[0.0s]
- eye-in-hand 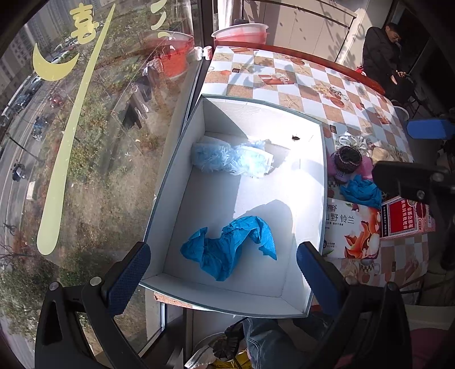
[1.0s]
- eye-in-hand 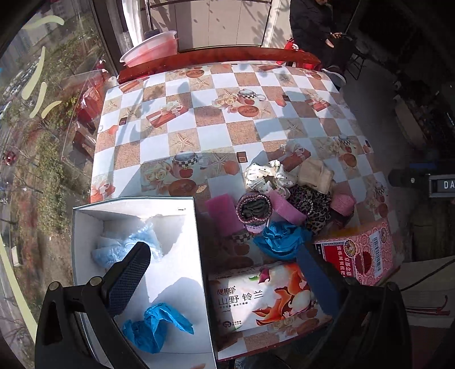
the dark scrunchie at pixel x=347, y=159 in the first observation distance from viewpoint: 257 mm
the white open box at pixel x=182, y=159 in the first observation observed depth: 242 mm
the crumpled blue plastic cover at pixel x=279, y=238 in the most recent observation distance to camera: 256 mm
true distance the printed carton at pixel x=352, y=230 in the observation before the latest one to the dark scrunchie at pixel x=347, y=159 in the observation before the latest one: 131 mm
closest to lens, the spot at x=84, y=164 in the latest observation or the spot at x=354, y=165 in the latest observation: the spot at x=354, y=165 in the latest observation
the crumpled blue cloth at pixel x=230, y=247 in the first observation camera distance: 239 mm
